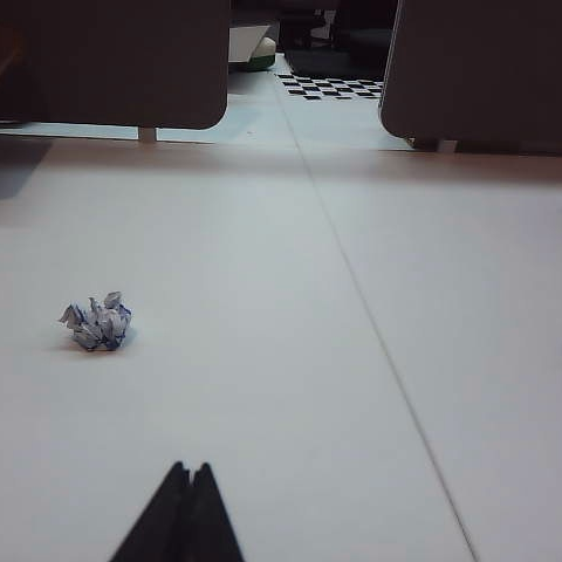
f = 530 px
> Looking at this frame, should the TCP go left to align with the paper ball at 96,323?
Yes
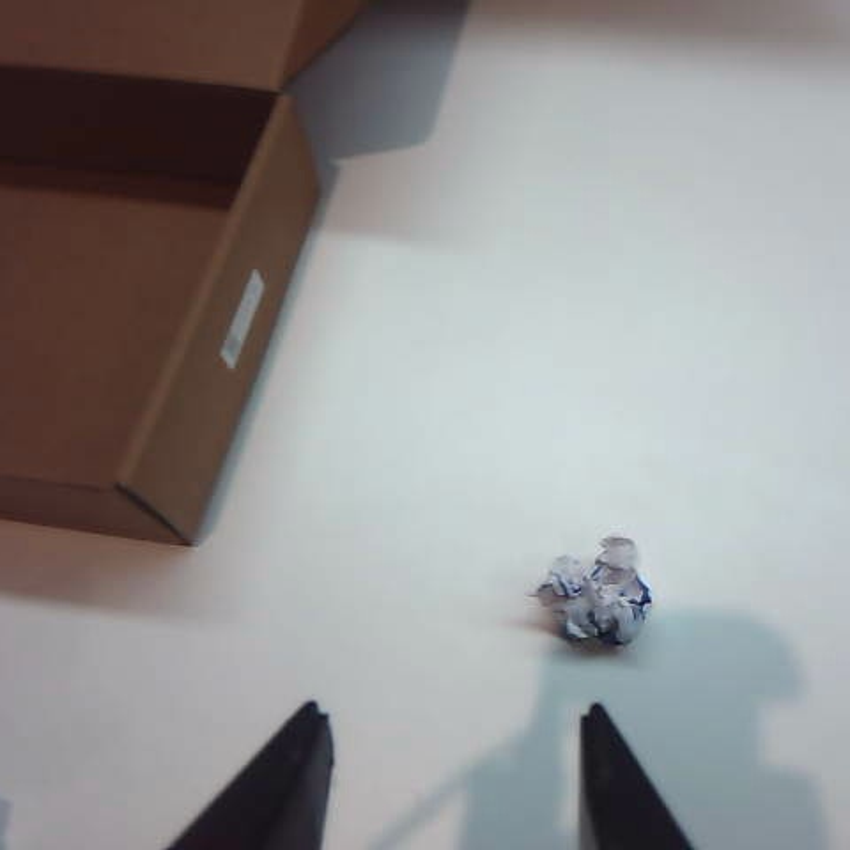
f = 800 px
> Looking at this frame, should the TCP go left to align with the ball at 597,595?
No
